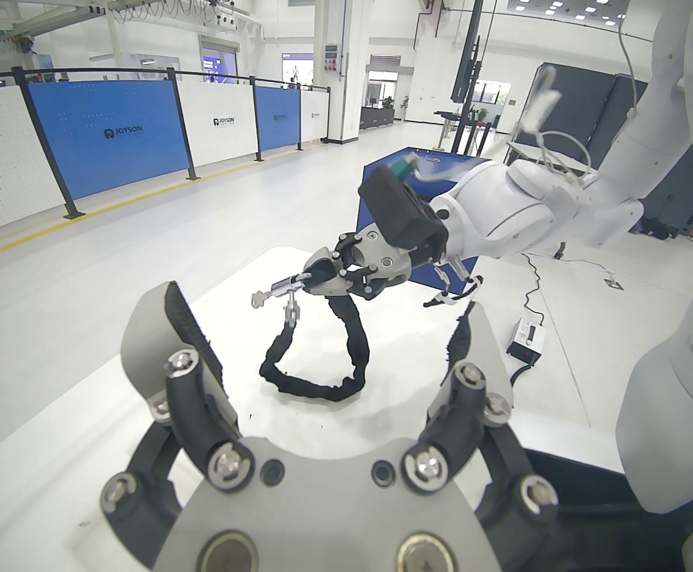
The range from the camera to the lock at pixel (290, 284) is 279 mm.
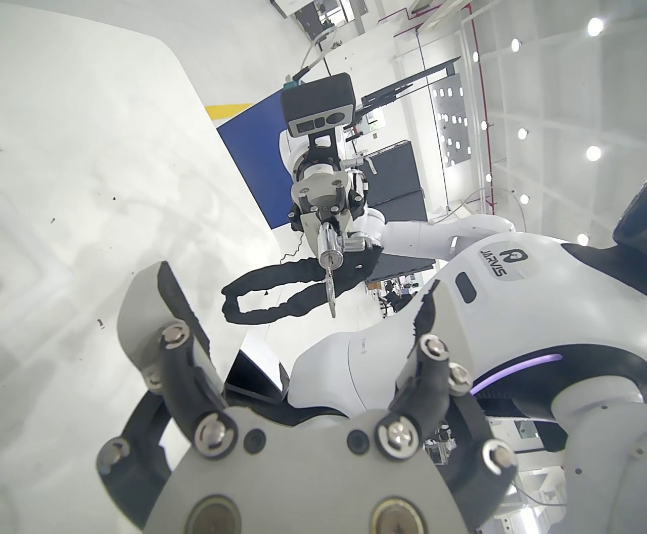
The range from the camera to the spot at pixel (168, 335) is 74 mm.
